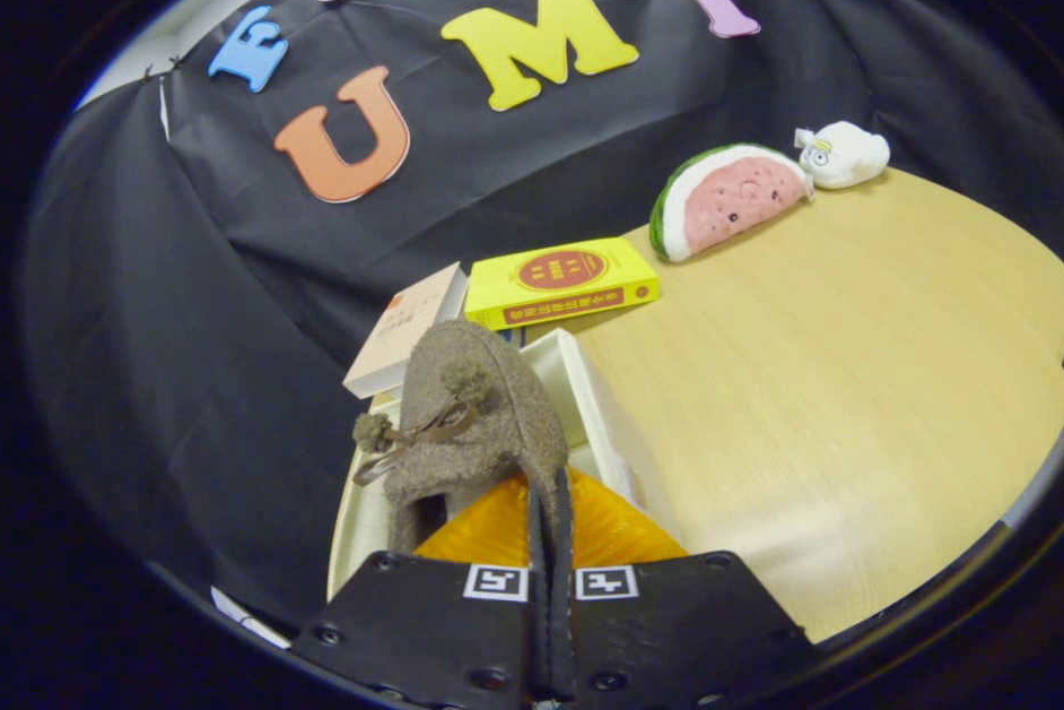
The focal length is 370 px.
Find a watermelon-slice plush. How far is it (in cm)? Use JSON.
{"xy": [741, 182], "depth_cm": 47.9}
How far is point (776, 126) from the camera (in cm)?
70.1
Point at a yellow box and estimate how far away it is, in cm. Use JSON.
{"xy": [591, 276], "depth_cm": 50.6}
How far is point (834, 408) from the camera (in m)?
0.236
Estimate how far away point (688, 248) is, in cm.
52.8
